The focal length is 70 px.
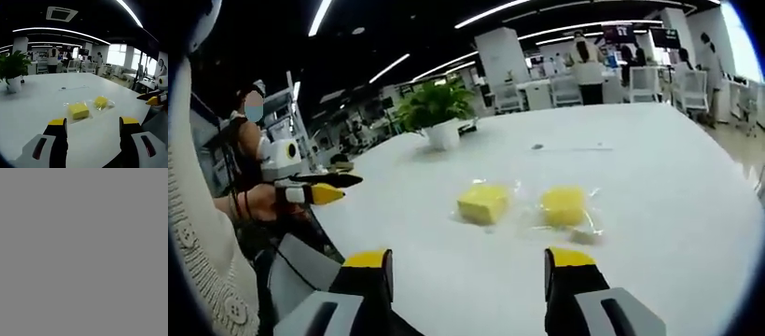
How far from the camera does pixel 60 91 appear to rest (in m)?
0.58

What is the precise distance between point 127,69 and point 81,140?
5.22m

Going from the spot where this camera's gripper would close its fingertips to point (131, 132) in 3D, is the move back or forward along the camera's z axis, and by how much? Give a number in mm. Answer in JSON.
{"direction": "back", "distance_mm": 71}

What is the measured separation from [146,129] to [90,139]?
0.25 meters

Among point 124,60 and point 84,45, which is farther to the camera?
point 84,45

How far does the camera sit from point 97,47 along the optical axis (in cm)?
632.6

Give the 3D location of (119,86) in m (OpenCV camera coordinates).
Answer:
(0.436, 0.037, 0.832)

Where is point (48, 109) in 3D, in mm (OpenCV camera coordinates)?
(-195, 137, 355)

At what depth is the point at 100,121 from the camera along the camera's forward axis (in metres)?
0.32

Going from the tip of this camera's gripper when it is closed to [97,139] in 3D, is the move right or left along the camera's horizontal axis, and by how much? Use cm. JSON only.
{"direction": "right", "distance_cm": 3.0}

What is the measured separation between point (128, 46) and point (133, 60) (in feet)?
3.83

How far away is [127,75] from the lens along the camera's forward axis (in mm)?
2071

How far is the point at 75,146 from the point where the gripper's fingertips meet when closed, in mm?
182

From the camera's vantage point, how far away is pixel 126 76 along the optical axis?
2.12m

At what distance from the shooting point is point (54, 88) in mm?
606

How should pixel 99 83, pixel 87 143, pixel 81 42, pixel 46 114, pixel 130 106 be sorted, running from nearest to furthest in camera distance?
pixel 87 143 < pixel 46 114 < pixel 130 106 < pixel 99 83 < pixel 81 42

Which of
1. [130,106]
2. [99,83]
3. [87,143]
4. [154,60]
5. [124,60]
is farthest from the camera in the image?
[124,60]

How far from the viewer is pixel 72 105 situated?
1.193ft

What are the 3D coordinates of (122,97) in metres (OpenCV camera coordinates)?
(0.332, 0.120, 0.567)

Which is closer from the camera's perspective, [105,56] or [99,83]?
[99,83]

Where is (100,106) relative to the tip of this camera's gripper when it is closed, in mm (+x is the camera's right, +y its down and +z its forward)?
(84, 82, 295)

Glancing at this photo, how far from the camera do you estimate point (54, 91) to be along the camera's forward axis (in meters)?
0.55

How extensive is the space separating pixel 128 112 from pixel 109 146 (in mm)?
274

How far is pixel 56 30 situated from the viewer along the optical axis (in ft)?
12.01

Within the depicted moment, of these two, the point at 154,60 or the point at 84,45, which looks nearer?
the point at 154,60

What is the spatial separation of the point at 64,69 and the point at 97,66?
178.4 centimetres

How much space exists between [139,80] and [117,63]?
4.78 m
